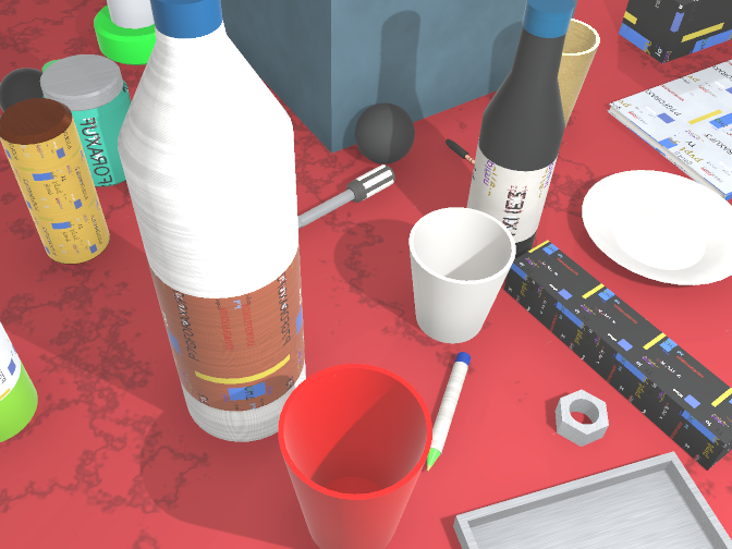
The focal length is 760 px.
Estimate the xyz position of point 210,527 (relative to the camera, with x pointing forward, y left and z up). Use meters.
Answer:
(0.488, 0.100, -0.162)

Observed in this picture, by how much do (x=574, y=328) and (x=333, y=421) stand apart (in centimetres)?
21.4

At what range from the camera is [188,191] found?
356 mm

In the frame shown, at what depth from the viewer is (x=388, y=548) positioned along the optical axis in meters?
0.48

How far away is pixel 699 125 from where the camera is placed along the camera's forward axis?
0.77 meters

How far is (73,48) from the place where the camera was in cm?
85.2

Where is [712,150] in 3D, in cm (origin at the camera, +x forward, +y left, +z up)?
(74.7, -33.9, 12.1)

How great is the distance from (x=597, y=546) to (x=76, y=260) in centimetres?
45.1

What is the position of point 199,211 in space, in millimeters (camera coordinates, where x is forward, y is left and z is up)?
(366, 80, 30)

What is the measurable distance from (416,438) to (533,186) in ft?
0.75

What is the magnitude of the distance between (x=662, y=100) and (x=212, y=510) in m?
0.61

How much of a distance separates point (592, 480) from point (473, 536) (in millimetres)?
90

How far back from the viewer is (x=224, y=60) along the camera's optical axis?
0.34 meters

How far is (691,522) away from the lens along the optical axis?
0.50m

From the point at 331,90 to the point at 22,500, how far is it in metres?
0.42

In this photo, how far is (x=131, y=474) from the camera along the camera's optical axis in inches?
20.11

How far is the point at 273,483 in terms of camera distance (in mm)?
510

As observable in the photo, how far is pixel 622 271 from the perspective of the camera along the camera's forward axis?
25.53 inches
